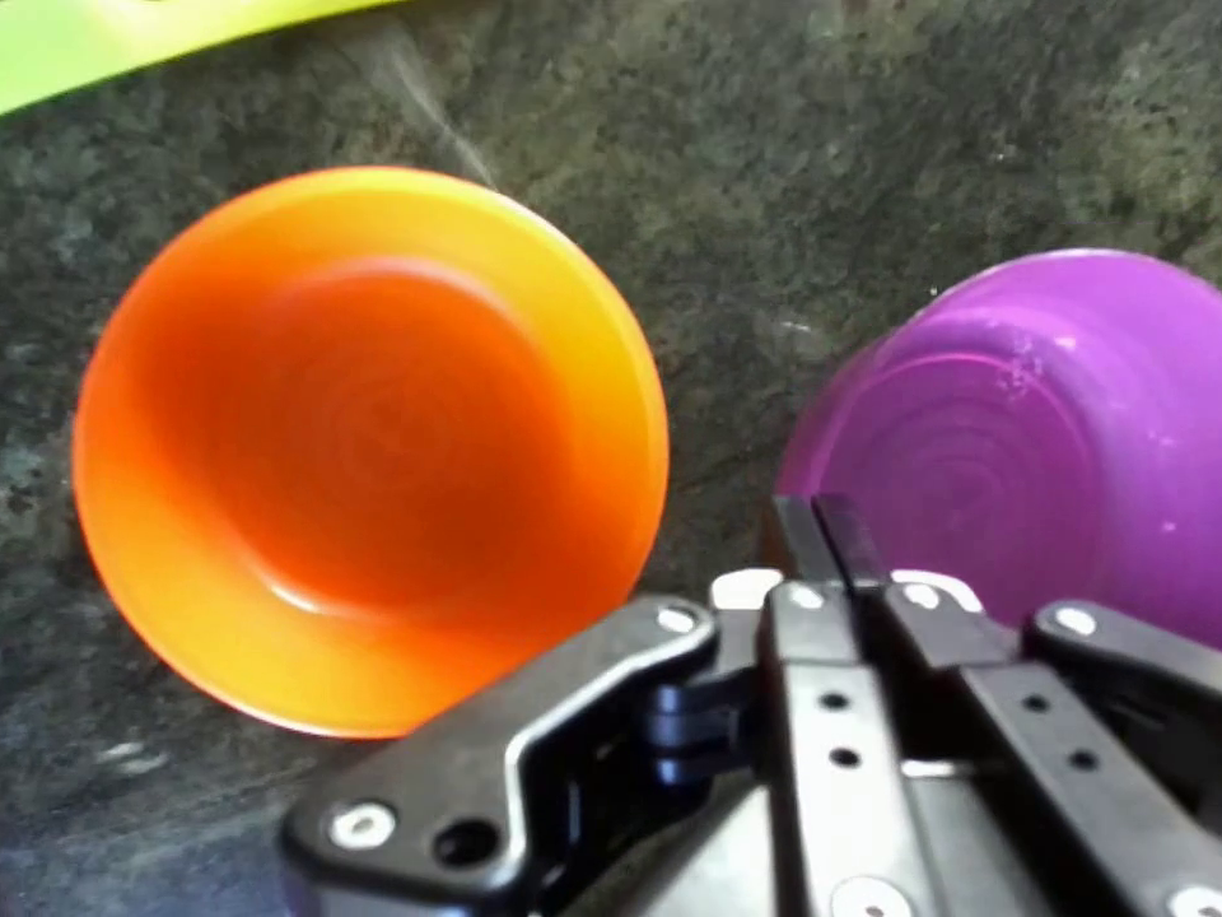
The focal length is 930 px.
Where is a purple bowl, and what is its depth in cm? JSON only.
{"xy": [1060, 437], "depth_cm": 22.2}
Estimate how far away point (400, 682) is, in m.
0.214
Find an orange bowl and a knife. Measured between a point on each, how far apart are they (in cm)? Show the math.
Orange bowl: pixel (369, 428), depth ≈ 23.0 cm
Knife: pixel (24, 49), depth ≈ 21.3 cm
Difference in the image plane ≈ 11.3 cm
Depth difference = 23.0 - 21.3 = 1.7 cm
Total distance = sqrt(difference in the image plane^2 + depth difference^2) = sqrt(11.3^2 + 1.7^2) = 11.4 cm
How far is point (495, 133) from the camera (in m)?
0.244
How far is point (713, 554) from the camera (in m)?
0.274
